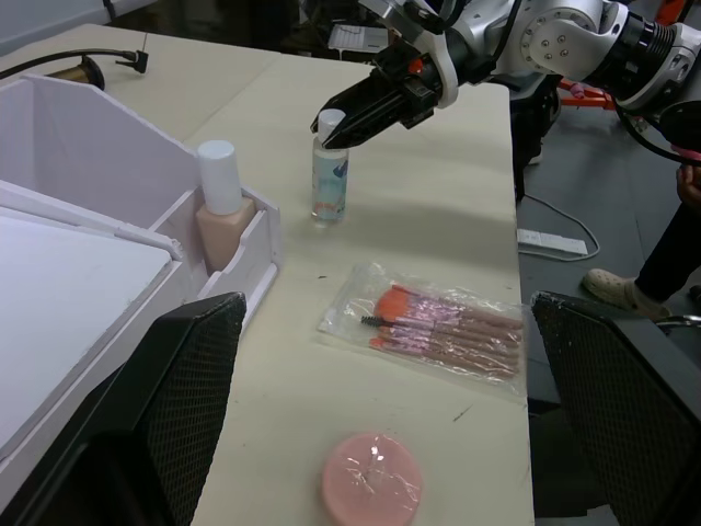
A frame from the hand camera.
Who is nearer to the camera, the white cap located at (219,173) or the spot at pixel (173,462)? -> The spot at pixel (173,462).
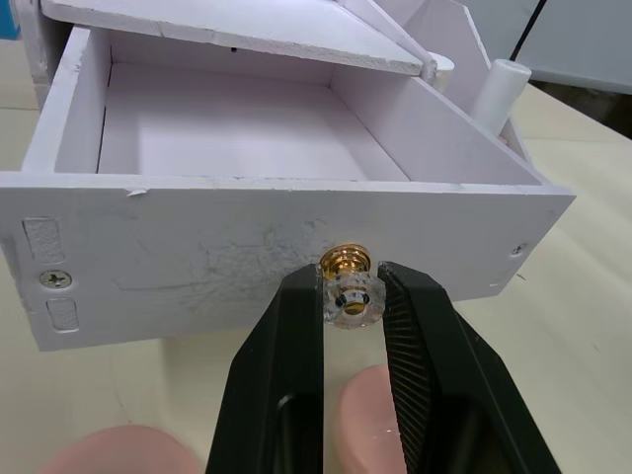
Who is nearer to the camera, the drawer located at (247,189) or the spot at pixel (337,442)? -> The drawer located at (247,189).
